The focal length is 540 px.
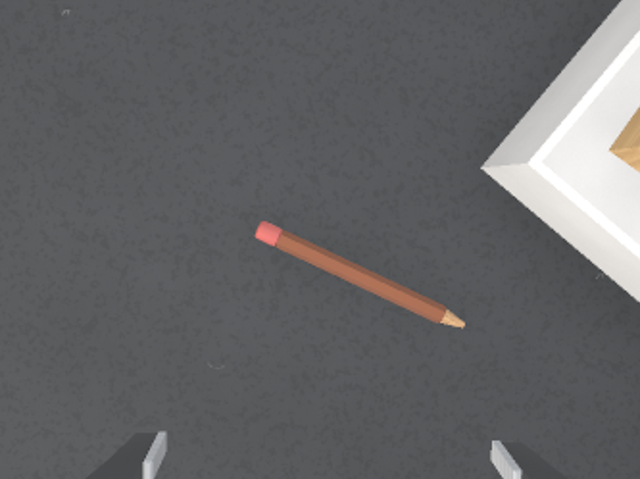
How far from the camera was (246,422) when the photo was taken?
271 mm

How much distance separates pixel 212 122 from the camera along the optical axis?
0.255m

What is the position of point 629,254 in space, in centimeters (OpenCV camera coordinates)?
(12.5, 0.5, 22.6)

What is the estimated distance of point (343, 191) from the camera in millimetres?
262

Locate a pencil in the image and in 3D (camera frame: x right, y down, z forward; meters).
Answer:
(356,276), at (0.017, 0.017, 0.258)

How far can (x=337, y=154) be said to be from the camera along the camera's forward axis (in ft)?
0.855

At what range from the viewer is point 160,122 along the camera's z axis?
25.3cm

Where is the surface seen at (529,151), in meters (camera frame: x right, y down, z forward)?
(0.085, -0.037, 0.223)

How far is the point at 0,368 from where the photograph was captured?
0.260 meters

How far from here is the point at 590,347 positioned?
278mm

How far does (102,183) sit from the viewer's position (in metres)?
0.254
